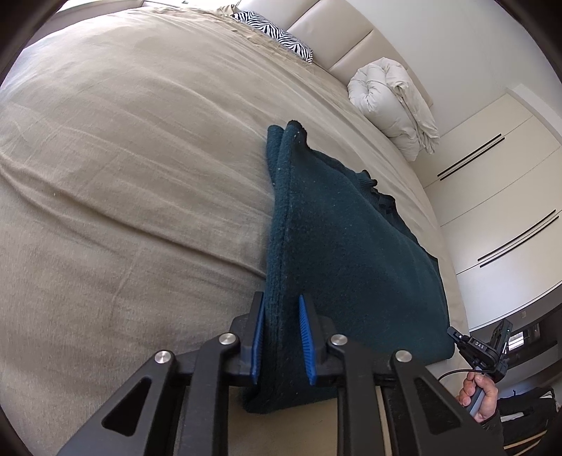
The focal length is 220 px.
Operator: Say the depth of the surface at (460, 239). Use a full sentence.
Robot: The camera is separated from the surface at (460, 239) by 1.394 meters.
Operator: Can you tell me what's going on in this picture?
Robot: A gripper with blue-edged fingers is at the edge of a folded dark teal garment lying on a beige bed, while a hand at the right holds a second device by the garment's other end.
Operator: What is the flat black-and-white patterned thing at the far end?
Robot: It looks like a pillow with a zebra-like striped pattern.
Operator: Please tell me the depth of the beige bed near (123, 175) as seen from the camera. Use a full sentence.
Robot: Seen from the camera, the beige bed near (123, 175) lies at a depth of 0.094 meters.
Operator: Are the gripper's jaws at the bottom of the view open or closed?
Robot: Partly open, with a gap between them.
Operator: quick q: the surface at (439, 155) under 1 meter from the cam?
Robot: nope
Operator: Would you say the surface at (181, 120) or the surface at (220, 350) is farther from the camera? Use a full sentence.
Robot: Comparing the surface at (220, 350) and the surface at (181, 120), the more distant object is the surface at (181, 120).
